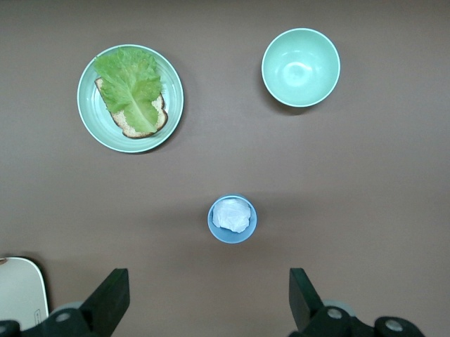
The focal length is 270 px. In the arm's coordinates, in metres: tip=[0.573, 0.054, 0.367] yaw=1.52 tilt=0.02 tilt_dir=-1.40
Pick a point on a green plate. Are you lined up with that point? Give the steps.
Green plate: pixel (100, 126)
Spot straight below the gripper: (226, 185)
Offset right in the image ≈ -0.237 m
Offset up in the image ≈ 0.121 m
Image right, in the arm's axes = (cos(yaw), sin(yaw)) = (cos(1.52), sin(1.52)) = (0.051, 0.999)
Image up, in the arm's axes = (-sin(yaw), cos(yaw)) = (-0.999, 0.051)
Move = offset right * image right + offset up * image up = -0.237 * (0.051, 0.999) + 0.121 * (-0.999, 0.051) = (-0.133, -0.231) m
Target = tip + move = (0.573, 0.054) + (-0.133, -0.231) = (0.440, -0.177) m
Length of the move = sqrt((-0.133)^2 + (-0.231)^2) = 0.267 m
Lined up (within 0.02 m)? 0.267 >= 0.02, so no
